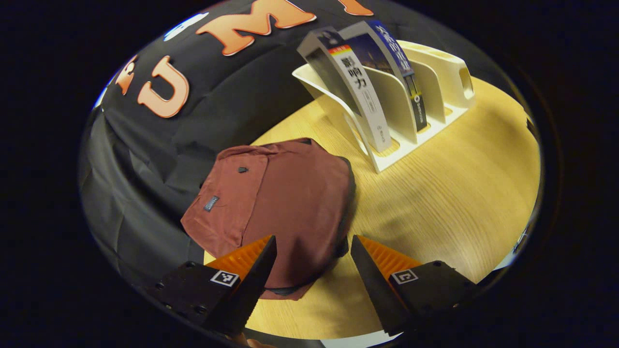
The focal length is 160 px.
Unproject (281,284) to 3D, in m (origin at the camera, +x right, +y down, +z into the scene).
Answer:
(-0.036, 0.159, 0.152)

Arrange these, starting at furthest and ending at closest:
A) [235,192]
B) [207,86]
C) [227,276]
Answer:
[207,86], [235,192], [227,276]

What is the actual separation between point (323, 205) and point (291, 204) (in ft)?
0.164

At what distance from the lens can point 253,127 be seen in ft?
1.975

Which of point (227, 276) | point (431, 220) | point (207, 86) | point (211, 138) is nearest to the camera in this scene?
point (227, 276)

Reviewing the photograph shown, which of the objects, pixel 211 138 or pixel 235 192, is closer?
pixel 235 192

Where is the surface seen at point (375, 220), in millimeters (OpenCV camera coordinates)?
(90, 67, 191)

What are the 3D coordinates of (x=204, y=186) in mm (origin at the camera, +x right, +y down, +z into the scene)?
(-279, 28, 346)

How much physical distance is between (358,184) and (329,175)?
0.181 ft

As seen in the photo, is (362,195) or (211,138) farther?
(211,138)

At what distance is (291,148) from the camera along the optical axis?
0.279 meters

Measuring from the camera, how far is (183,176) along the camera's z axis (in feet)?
1.884

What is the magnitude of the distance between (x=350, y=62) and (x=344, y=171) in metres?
0.175

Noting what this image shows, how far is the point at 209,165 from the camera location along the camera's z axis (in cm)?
64.3

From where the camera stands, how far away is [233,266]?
0.082 m

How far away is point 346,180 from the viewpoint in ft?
0.694

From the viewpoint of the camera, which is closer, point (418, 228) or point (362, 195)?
point (418, 228)

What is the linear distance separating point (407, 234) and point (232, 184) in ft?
1.097

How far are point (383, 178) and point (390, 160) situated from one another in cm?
3.9

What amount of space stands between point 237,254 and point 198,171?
0.715 meters

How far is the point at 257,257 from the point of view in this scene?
10.0cm

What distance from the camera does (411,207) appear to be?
17.0 cm

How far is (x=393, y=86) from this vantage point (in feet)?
0.510
